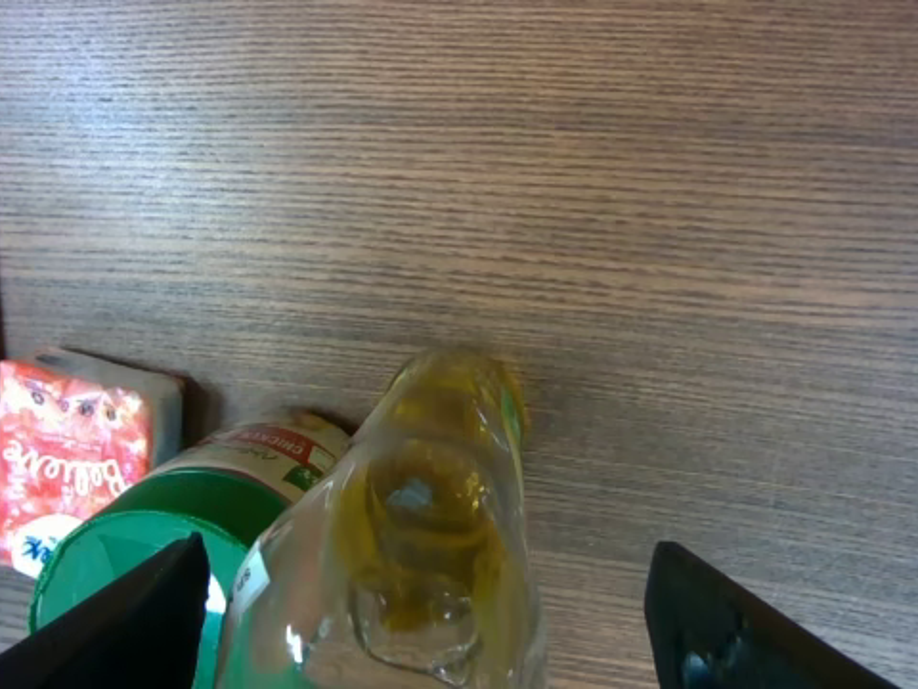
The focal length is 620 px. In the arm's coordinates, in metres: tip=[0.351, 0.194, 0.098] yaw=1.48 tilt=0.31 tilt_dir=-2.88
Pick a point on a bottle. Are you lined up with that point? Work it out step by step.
Bottle: at (387, 596)
Spot straight below the gripper: (424, 571)
Offset right in the image ≈ -0.002 m
Offset up in the image ≈ 0.005 m, after correcting for the viewing angle (in raw pixels, the point is below the landing spot)
Image right, in the arm's axes = (cos(yaw), sin(yaw)) = (cos(1.48), sin(1.48)) = (0.091, 0.996)
Image up, in the arm's axes = (-sin(yaw), cos(yaw)) = (-0.996, 0.091)
Move = offset right × image right + offset up × image up = -0.002 × (0.091, 0.996) + 0.005 × (-0.996, 0.091) = (-0.005, -0.002) m
Target = tip + move = (0.351, 0.194) + (-0.005, -0.002) = (0.346, 0.192) m
Distance to move = √((-0.005)² + (-0.002)²) = 0.005 m
Lined up (within 0.02 m)? 0.005 < 0.02, so yes
